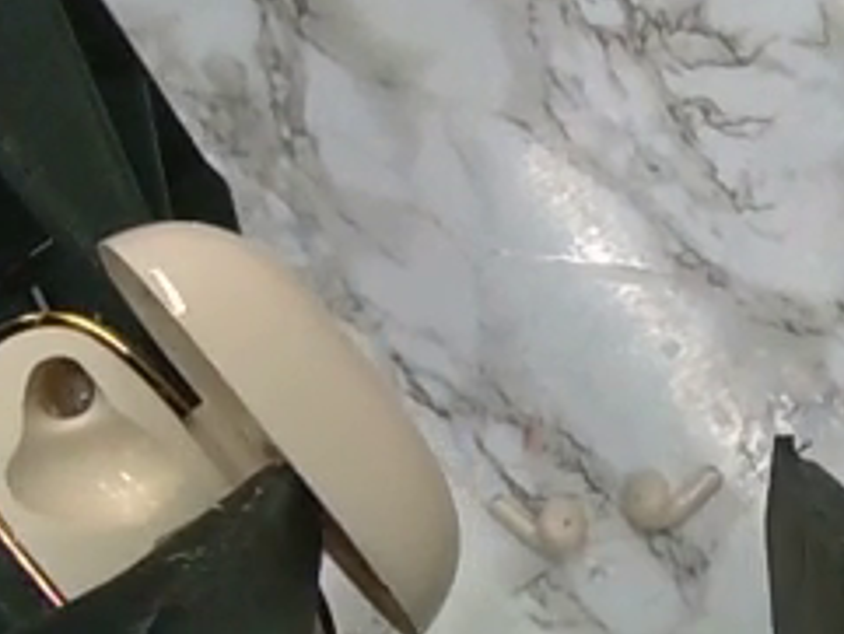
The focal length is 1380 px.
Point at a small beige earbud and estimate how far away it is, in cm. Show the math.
Pixel: (660, 506)
Opposite edges: (621, 502), (708, 497)
Size in pixels = √((708 - 621)² + (502 - 497)²) = 87 px
Physical size ≈ 2.8 cm
Distance from the camera = focal length × physical size / size in pixels = 1380 × 2.8 / 87 = 44.4 cm
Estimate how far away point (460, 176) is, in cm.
48.1
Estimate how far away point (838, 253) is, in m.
0.457
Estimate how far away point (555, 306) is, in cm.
46.2
